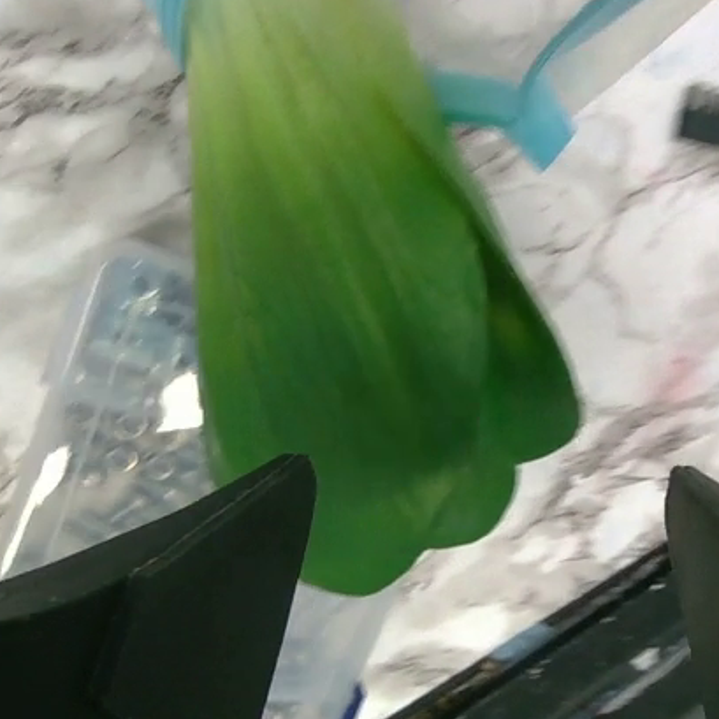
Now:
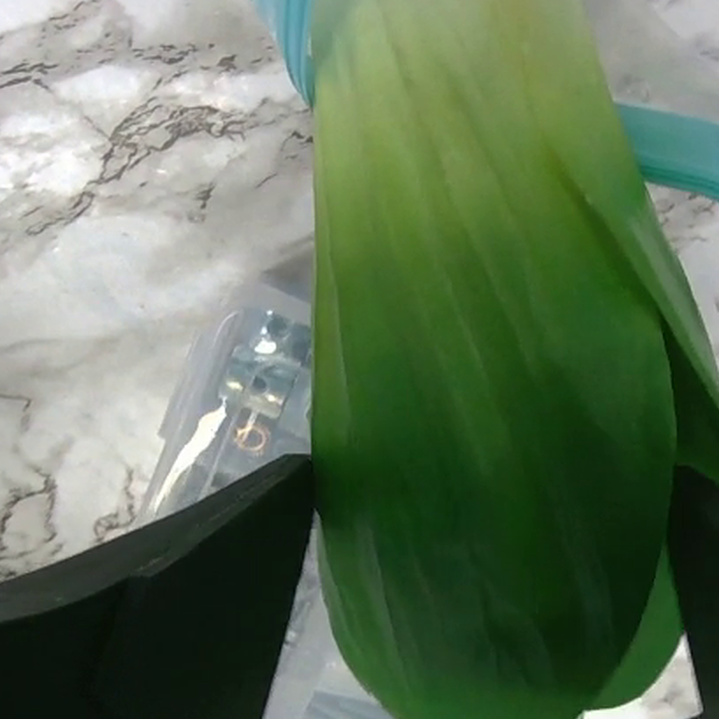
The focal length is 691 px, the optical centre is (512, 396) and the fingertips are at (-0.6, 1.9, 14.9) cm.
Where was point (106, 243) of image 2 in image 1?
out of view
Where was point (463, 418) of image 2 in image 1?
[329, 286]
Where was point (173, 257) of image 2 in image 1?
[31, 226]
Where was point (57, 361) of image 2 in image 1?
out of view
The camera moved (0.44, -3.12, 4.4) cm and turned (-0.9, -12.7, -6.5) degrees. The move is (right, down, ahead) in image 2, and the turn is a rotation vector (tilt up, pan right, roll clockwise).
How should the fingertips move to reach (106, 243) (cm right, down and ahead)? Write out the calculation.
In image 1: out of view, so can't triangulate
Estimated depth ~ 19.4 cm
Right of the camera ~ -11.6 cm
Down from the camera ~ -4.4 cm
Offset = (right, down, depth) - fingertips = (-11.6, -4.4, 19.4) - (-0.6, 1.9, 14.9) = (-11.0, -6.3, 4.5) cm
Is that point where the fingertips would close? no
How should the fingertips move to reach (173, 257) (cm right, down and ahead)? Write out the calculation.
In image 1: (31, 226)
Lens distortion: small
Corrected for the turn = (31, 226) rotated by (0.9, 12.7, 6.5) degrees = (249, 194)
Shift in x = 249 - 173 = 76 px
Pixels from centre = 249 - 512 = -263 px
Depth = (focal length * move right - pixels from centre * move ahead) / shift = (691 * 0.44 - (-263) * 4.4) / 76 = (304.04 - (-1157.2)) / 76 = 1461.24 / 76 = 19.2 cm
Right of the camera = (x - centre x) * depth / focal length = (173 - 512) * 19.2 / 691 = -9.4 cm
Down from the camera = (y - centre y) * depth / focal length = (257 - 396) * 19.2 / 691 = -3.9 cm
Offset = (right, down, depth) - fingertips = (-9.4, -3.9, 19.2) - (-0.6, 1.9, 14.9) = (-8.8, -5.8, 4.3) cm
Is that point where the fingertips would close? no
